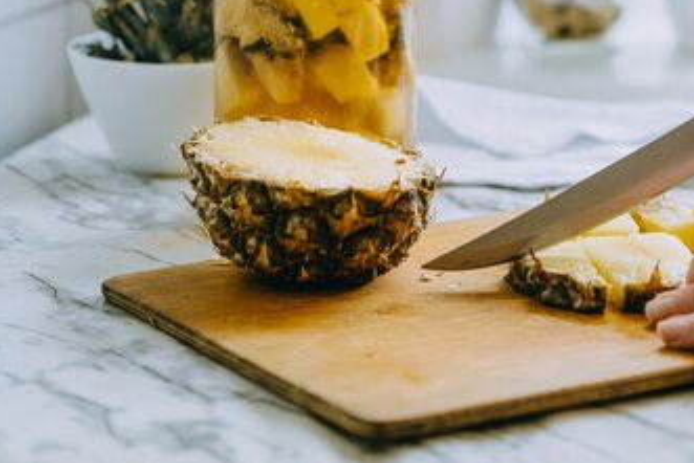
[request] Camera-to-pineapple slice at (560, 279) range? (in metres)
[reply] 1.40 meters
[request] Checking: how far is the pineapple half at (307, 200) from my camera right now? (in metres)
[reply] 1.40 meters
